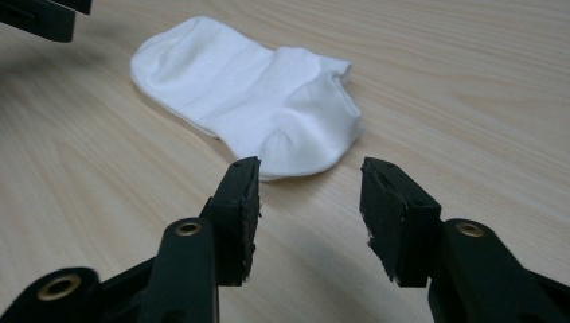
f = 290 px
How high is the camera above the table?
around 129 millimetres
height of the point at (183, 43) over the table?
around 19 millimetres
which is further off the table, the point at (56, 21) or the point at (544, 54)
the point at (56, 21)
